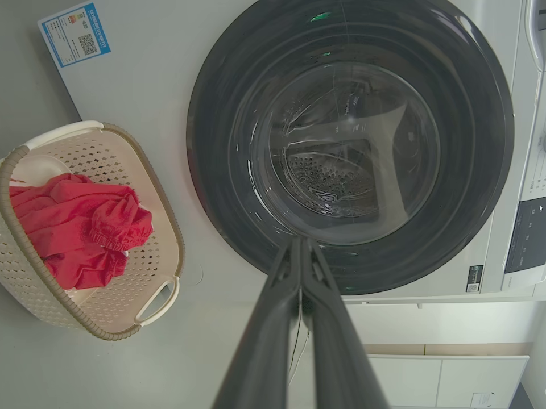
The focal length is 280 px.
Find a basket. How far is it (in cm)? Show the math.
Pixel: (91, 145)
Endpoints: (1, 282), (163, 191)
Size in the image = √((163 - 1)² + (282 - 191)²) = 186 px
Actual size ≈ 23.3 cm
Distance = focal length × actual size / size in the image = 280 × 23.3 / 186 = 35.1 cm
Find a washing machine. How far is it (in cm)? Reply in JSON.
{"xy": [364, 124], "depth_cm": 43.3}
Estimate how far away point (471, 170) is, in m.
0.375
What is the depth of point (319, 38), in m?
0.349
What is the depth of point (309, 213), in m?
0.508
